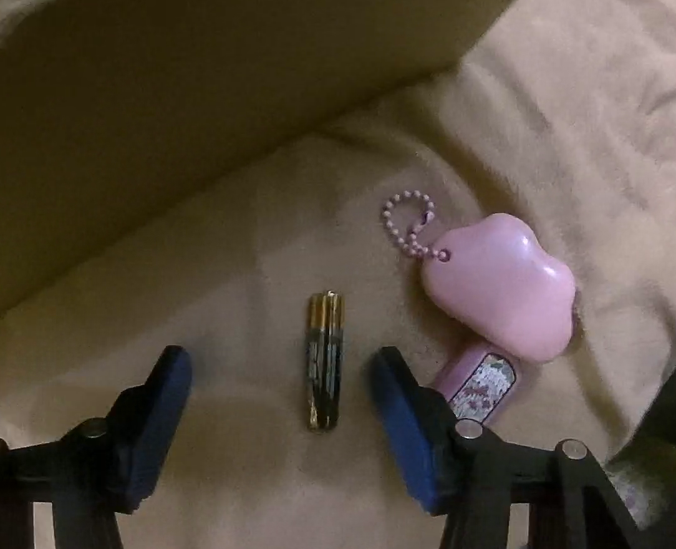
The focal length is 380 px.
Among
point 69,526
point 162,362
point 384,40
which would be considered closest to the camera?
point 69,526

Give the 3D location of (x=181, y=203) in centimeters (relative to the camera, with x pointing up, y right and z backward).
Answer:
(2.2, -4.9, -11.1)

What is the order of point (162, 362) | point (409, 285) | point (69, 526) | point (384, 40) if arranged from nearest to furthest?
point (69, 526) → point (384, 40) → point (162, 362) → point (409, 285)

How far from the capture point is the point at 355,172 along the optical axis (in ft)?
0.39

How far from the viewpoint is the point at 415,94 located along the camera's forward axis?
11.8 centimetres

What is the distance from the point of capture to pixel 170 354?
0.10 m

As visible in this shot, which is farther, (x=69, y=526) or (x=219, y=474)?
(x=219, y=474)

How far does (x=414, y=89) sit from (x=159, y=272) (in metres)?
0.10

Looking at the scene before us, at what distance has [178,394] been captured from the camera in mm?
99

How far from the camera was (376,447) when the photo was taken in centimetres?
11.7

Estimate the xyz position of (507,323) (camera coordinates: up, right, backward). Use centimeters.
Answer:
(-1.5, 5.0, -10.5)

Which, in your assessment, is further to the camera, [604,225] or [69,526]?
[604,225]

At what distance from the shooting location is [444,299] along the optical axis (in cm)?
11.1

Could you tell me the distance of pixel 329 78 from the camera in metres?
0.09

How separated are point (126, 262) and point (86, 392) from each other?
0.159 ft

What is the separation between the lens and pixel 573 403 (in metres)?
0.12

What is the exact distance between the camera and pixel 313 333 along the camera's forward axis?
0.12 m

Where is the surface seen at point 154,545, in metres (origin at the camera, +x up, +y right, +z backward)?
(-0.106, -0.064, -0.107)

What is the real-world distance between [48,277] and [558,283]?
0.16 metres

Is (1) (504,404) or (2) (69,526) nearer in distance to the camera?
(2) (69,526)

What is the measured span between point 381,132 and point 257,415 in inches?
3.87

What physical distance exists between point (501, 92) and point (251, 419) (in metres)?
0.14
